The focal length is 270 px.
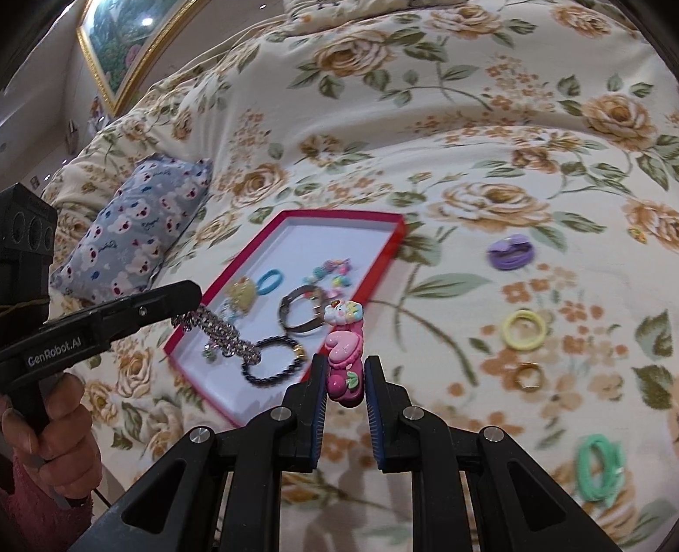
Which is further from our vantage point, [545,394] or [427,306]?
[427,306]

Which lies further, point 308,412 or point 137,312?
point 137,312

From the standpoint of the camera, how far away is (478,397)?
6.16 inches

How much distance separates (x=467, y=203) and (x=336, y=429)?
302 mm

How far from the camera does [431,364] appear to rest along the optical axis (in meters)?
0.192

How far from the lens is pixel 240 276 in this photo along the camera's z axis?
0.380 meters

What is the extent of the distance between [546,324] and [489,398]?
0.082 meters

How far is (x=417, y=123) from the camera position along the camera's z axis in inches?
18.38

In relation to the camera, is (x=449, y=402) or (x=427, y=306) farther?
(x=427, y=306)

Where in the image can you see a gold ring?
(529,376)

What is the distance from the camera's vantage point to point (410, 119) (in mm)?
464

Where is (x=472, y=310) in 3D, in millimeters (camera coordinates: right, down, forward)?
(116, 29, 213)

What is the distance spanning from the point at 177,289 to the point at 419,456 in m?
0.148

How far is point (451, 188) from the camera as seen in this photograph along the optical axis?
34.7 centimetres

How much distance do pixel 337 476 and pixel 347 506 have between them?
0.025 meters

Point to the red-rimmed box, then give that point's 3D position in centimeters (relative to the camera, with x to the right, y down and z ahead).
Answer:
[397, 231], at (6.6, -5.1, 30.2)

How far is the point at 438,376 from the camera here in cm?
18.2

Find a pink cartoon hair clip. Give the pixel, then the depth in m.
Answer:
(344, 356), 0.115 m

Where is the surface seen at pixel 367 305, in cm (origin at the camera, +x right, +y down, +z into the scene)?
(2.8, 2.9, 26.8)

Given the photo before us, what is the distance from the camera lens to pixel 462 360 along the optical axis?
184 mm
